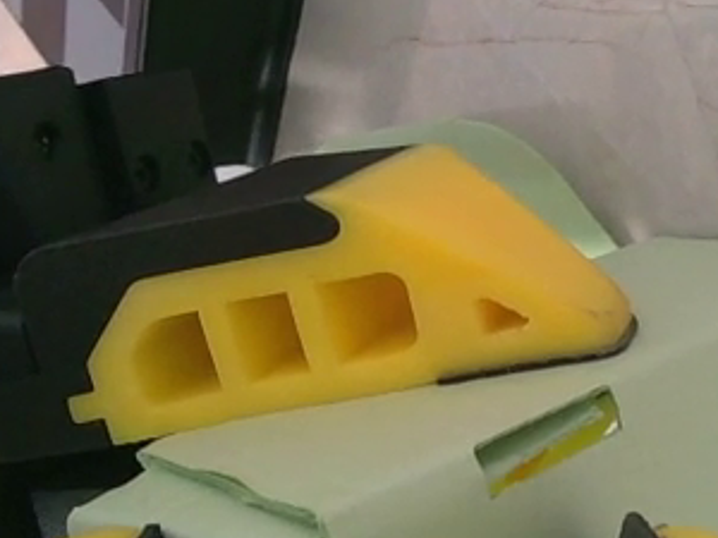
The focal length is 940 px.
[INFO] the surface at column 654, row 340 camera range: 4.4 in
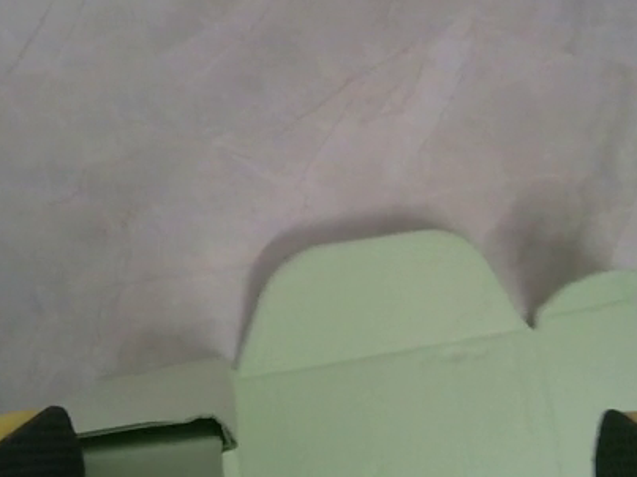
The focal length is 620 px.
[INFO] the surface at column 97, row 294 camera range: 7.6 in
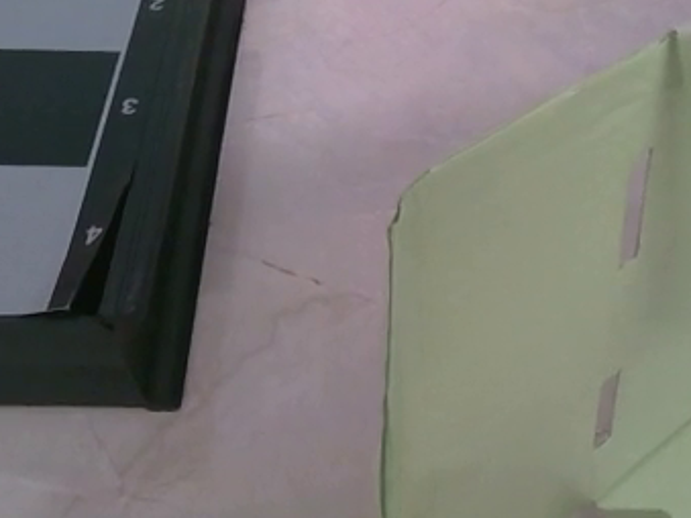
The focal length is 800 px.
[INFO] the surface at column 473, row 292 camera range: 4.0 in
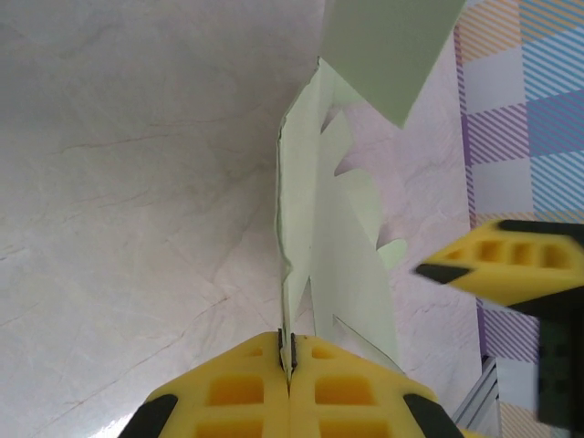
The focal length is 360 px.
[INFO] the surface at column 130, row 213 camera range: 7.8 in
